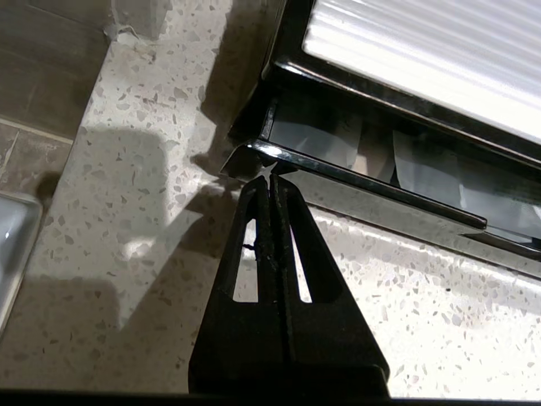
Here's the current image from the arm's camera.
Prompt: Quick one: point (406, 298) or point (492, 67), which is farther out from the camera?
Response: point (406, 298)

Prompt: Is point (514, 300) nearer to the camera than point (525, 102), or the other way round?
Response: point (525, 102)

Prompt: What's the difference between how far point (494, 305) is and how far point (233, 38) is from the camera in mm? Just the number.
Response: 31

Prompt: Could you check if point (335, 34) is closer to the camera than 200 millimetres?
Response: Yes.

